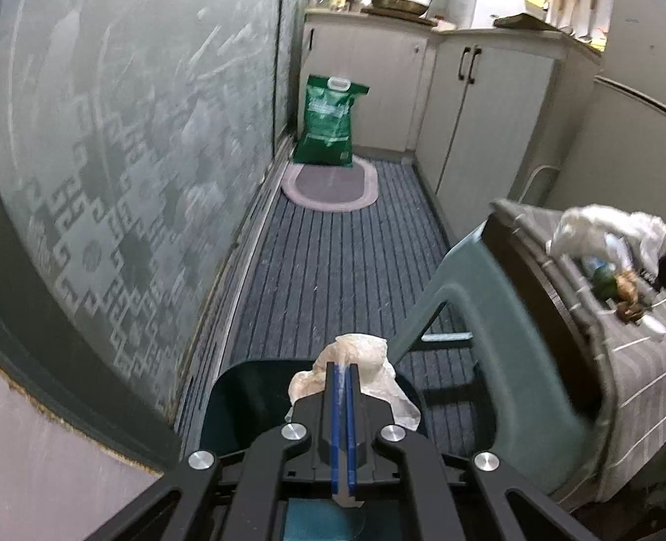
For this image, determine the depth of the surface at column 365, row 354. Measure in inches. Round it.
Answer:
5 in
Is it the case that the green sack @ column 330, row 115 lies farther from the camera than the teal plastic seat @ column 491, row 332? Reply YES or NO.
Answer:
YES
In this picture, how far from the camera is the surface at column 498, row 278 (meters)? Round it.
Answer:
0.22 m
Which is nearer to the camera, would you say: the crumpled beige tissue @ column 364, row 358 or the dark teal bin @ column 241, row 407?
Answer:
the crumpled beige tissue
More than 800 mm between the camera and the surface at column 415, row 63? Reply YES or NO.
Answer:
YES
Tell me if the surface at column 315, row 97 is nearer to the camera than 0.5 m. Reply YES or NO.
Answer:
NO
